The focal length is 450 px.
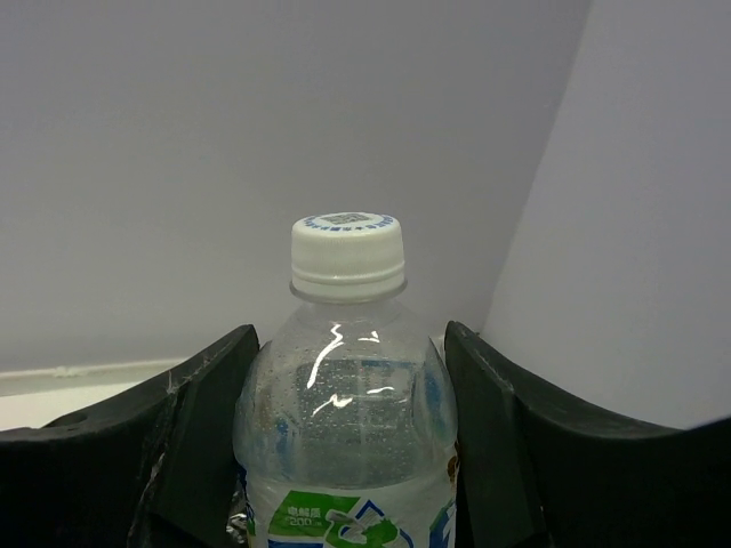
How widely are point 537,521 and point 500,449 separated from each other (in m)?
0.019

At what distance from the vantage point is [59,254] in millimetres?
459

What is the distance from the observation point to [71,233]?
17.65 inches

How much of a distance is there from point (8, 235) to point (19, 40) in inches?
7.34

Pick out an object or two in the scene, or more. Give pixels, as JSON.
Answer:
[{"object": "clear plastic bottle", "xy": [346, 399]}]

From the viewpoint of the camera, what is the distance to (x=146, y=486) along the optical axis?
0.243ft

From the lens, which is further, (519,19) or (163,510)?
(519,19)

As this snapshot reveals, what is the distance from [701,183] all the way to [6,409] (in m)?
0.694

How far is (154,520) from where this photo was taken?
77 millimetres

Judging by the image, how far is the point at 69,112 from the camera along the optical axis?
1.261 feet

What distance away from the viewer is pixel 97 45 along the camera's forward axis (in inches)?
14.18

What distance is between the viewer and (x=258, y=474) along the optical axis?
107 mm

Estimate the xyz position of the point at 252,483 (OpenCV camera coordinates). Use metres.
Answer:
(-0.028, 0.050, 0.109)

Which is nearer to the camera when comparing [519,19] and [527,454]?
[527,454]

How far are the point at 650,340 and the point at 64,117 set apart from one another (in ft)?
1.775

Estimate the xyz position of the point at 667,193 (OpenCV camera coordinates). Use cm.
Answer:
(24.2, -6.8, 36.0)

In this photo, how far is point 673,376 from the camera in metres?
0.366

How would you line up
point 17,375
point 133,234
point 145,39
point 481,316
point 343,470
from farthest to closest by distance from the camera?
1. point 481,316
2. point 17,375
3. point 133,234
4. point 145,39
5. point 343,470
